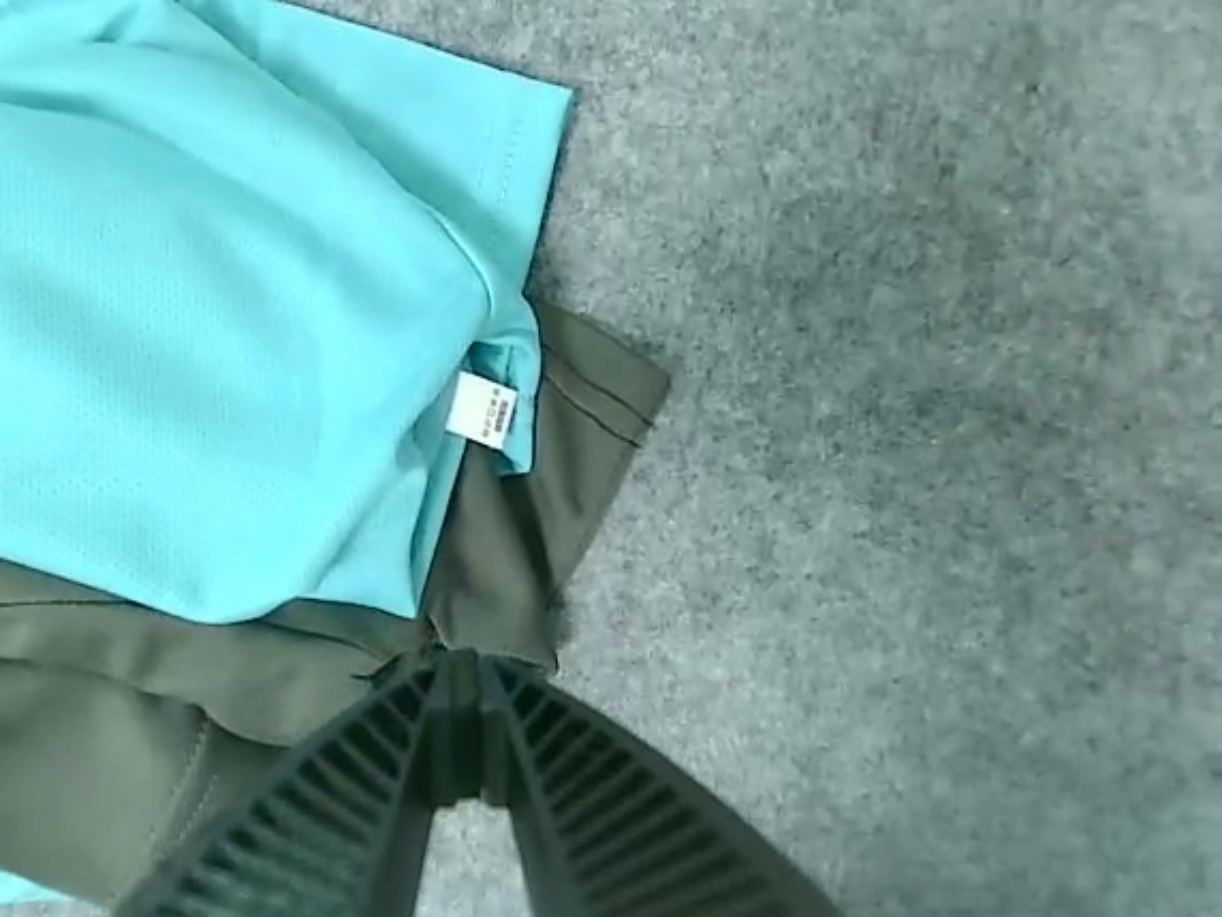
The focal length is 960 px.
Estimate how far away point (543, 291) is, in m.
0.219
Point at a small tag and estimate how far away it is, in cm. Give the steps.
Location: (483, 405)
Endpoints: (454, 400), (510, 421)
Apparent size = √((510 - 454)² + (421 - 400)²) = 60 px
Physical size ≈ 1.3 cm
Depth = focal length · physical size / apparent size = 960 · 1.3 / 60 = 20.8 cm
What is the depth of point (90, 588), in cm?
17.7
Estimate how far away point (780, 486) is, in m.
0.221
